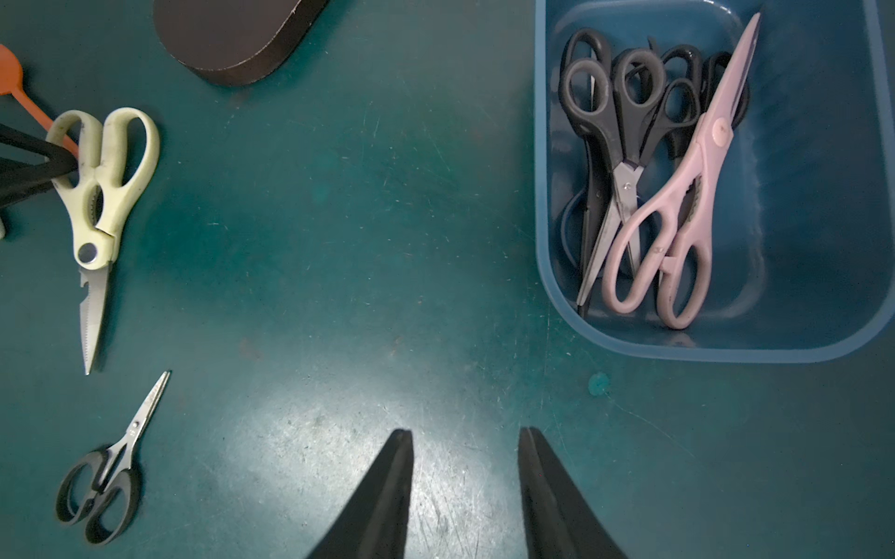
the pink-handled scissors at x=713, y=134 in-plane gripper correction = 15.9 cm right, 7.5 cm up
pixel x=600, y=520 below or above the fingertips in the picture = below
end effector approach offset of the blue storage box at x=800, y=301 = 9.3 cm
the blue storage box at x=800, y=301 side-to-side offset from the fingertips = 19.5 cm right
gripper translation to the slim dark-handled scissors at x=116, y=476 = 24.7 cm left, 13.5 cm down, 7.9 cm forward
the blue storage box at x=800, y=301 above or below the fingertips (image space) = above
